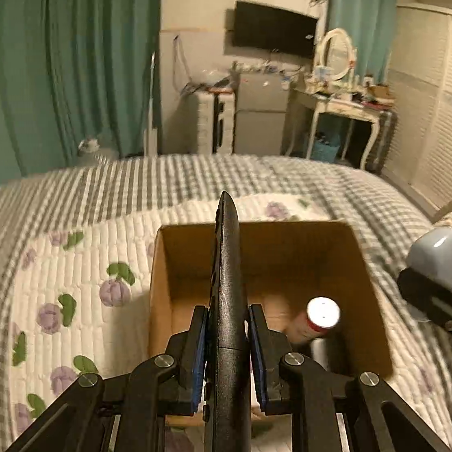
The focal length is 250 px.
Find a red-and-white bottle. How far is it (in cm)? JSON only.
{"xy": [317, 320], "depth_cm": 23.6}
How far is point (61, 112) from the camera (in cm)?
152.1
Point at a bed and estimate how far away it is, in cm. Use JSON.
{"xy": [53, 280], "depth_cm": 30.3}
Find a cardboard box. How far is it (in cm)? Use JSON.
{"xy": [365, 281], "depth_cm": 23.8}
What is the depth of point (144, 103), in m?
1.765
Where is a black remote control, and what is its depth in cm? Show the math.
Location: (227, 337)
Edge pixels: (209, 341), (247, 341)
Apparent size = 247 - 209 = 38 px
Actual size ≈ 1.5 cm
Depth = focal length · actual size / apparent size = 250 · 1.5 / 38 = 9.9 cm
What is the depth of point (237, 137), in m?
1.772
